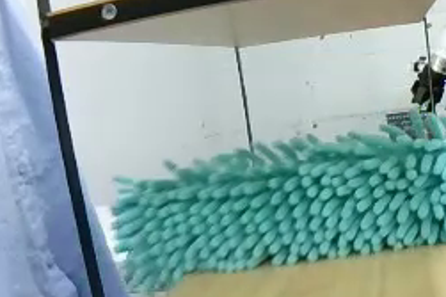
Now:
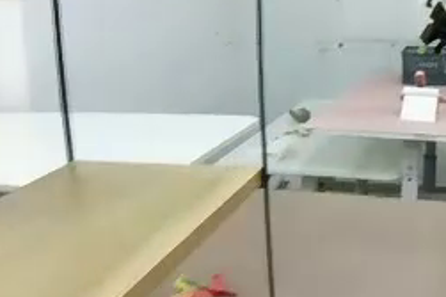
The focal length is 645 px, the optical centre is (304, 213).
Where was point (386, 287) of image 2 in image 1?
out of view
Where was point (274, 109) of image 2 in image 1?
hidden
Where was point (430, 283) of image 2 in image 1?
out of view
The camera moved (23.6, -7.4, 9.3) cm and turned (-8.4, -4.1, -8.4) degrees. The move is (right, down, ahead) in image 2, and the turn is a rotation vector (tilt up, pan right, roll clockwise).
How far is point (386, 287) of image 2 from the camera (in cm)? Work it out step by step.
Match in image 1: out of view, so can't triangulate
Depth by eye ≈ 69.6 cm
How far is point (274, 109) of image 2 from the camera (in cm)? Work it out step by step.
Match in image 1: hidden, so can't triangulate
Depth by eye ≈ 359.7 cm
